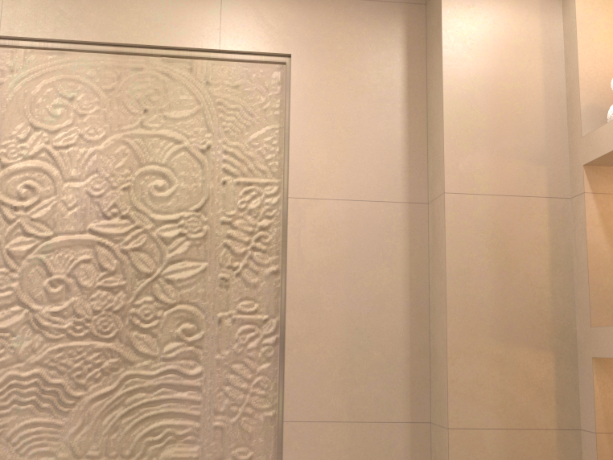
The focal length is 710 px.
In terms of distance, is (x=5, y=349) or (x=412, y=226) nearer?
(x=5, y=349)

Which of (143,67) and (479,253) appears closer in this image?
(479,253)

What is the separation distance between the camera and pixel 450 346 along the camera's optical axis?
6.34ft

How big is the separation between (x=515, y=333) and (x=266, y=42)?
3.67ft

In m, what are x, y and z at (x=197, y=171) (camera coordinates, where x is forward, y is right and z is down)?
(2.11, -0.32, -0.17)

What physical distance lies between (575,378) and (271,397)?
840mm

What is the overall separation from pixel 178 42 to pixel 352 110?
22.2 inches

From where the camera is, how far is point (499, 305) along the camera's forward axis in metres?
1.97

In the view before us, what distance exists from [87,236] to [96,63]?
0.52 metres

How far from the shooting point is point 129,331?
2007 mm

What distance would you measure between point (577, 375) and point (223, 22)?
144 cm

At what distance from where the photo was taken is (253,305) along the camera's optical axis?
206cm

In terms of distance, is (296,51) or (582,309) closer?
(582,309)

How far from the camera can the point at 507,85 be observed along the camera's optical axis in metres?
2.08

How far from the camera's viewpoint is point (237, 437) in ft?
6.54

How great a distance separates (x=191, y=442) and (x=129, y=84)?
1056 millimetres

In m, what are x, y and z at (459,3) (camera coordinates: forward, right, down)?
(2.10, 0.45, -0.66)

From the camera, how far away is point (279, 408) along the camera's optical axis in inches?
79.1

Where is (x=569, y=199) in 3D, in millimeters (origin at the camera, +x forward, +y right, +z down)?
(2048, 748, -88)

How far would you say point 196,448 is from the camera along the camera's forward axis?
198 centimetres

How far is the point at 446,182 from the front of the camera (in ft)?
6.59
